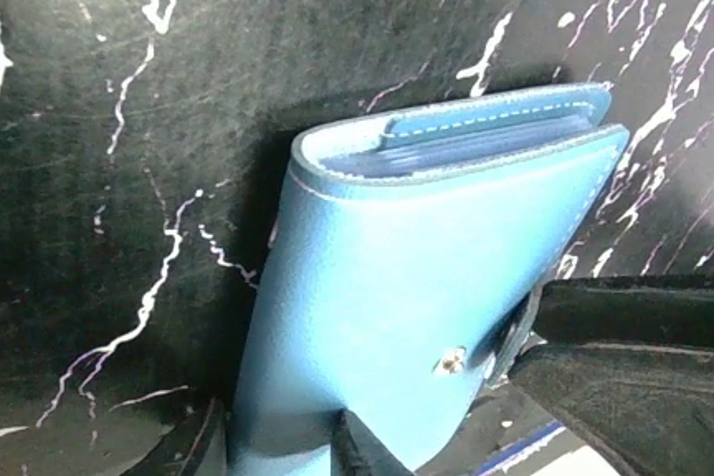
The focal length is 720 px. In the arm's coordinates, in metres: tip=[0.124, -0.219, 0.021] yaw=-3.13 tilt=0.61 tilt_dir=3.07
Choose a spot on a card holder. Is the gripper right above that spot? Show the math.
Card holder: pixel (440, 194)
Spot straight below the gripper: (273, 411)
Error right in the picture ~ 0.025 m
Error up in the picture ~ 0.056 m
Picture right, in the arm's axes = (cos(yaw), sin(yaw)) = (cos(-3.13), sin(-3.13)) = (-1.000, -0.012)
Picture up, in the arm's axes = (-sin(yaw), cos(yaw)) = (0.012, -1.000)
Move = error right * picture right + error up * picture up = 0.025 * (-1.000, -0.012) + 0.056 * (0.012, -1.000) = (-0.024, -0.056) m
Goal = tip + move = (0.124, -0.219) + (-0.024, -0.056) = (0.100, -0.275) m
Length of the move = sqrt((-0.024)**2 + (-0.056)**2) = 0.061 m
Lined up (within 0.02 m)? 0.061 >= 0.02, so no
